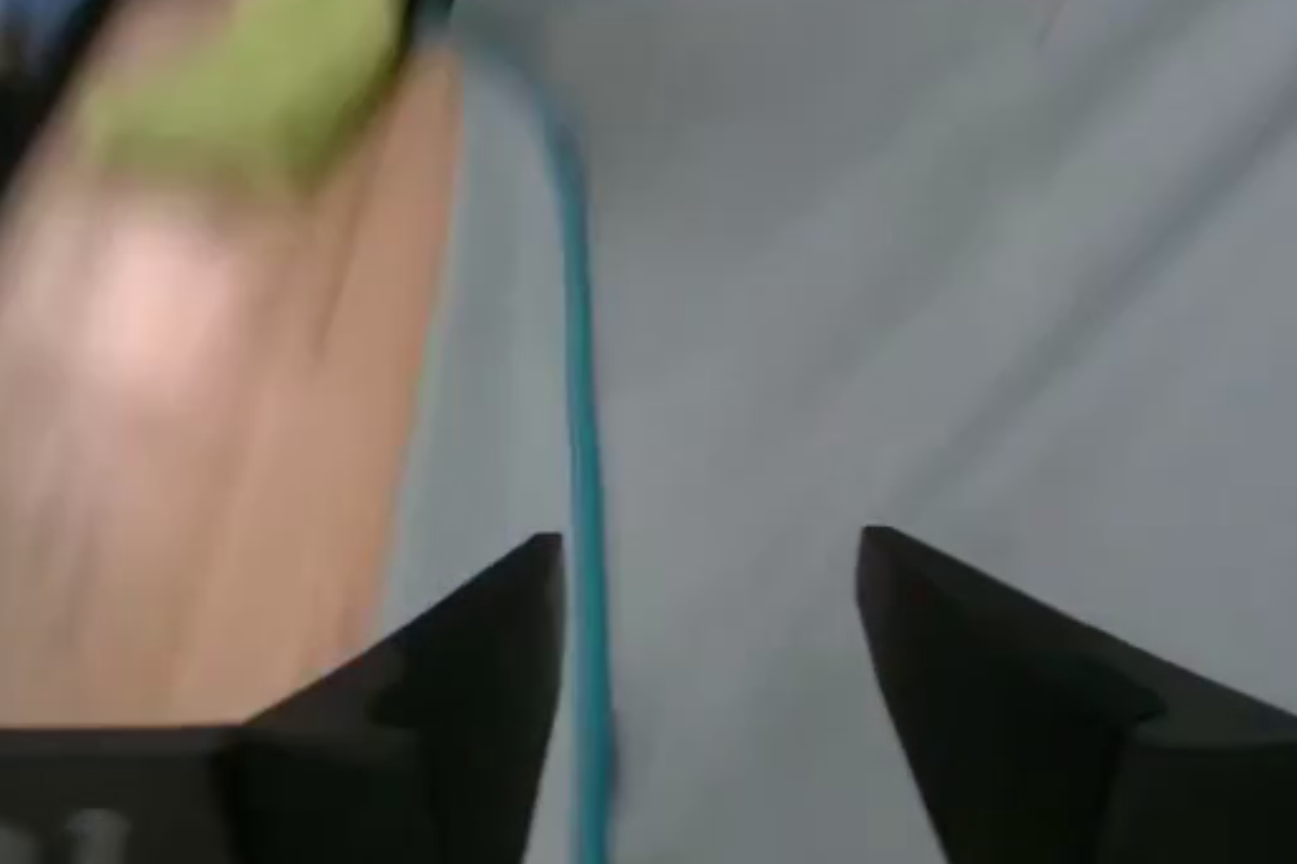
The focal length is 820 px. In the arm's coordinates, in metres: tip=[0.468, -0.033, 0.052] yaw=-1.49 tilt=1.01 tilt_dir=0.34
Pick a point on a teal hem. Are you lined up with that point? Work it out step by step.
Teal hem: pixel (583, 467)
Going straight down, the gripper lands at: (798, 686)
Gap right in the picture ≈ -0.046 m
Gap up in the picture ≈ 0.056 m
Picture right, in the arm's axes = (cos(yaw), sin(yaw)) = (cos(-1.49), sin(-1.49)) = (0.081, -0.997)
Picture up, in the arm's axes = (-sin(yaw), cos(yaw)) = (0.997, 0.081)
Move = gap right × picture right + gap up × picture up = -0.046 × (0.081, -0.997) + 0.056 × (0.997, 0.081) = (0.052, 0.050) m
New position = tip + move = (0.468, -0.033) + (0.052, 0.050) = (0.520, 0.017) m
Distance to move = √(0.052² + 0.050²) = 0.072 m
Lined up (within 0.02 m)? 0.072 ≥ 0.02, so no
